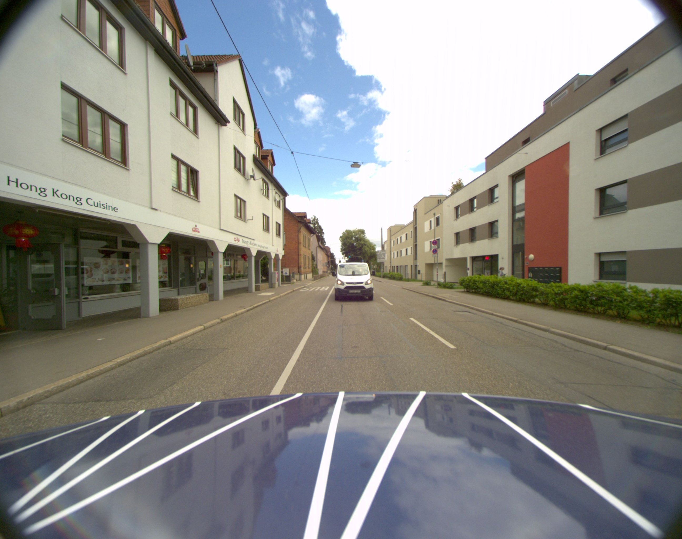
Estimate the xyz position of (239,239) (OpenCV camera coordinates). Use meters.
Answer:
(-6.14, -1.92, 14.31)

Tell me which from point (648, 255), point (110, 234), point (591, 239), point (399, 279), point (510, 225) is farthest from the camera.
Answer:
point (399, 279)

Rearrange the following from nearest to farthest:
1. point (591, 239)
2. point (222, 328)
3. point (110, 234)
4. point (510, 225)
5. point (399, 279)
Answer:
point (222, 328) < point (110, 234) < point (591, 239) < point (510, 225) < point (399, 279)

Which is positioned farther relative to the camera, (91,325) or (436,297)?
(436,297)

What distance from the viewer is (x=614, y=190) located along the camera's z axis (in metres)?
10.8

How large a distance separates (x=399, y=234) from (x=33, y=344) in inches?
1989

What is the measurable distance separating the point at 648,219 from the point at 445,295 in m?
8.55

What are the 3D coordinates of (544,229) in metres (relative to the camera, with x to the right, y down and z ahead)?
(12.11, -2.55, 14.33)

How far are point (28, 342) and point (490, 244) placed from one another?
2434cm

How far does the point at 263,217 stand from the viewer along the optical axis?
60.8 feet

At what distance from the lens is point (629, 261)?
32.9 ft

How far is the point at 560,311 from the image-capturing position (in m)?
8.62

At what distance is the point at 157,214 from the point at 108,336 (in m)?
4.16

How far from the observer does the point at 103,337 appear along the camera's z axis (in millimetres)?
6076

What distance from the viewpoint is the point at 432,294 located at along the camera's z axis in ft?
51.9

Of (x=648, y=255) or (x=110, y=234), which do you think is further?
(x=648, y=255)

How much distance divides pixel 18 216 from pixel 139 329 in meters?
3.68

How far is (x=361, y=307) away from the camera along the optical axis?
1072 centimetres

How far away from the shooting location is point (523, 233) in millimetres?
17285

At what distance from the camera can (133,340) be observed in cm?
578

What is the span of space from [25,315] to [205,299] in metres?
5.03

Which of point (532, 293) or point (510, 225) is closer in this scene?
point (532, 293)

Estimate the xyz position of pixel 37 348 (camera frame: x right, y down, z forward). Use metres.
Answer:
(-6.70, 1.68, 5.27)
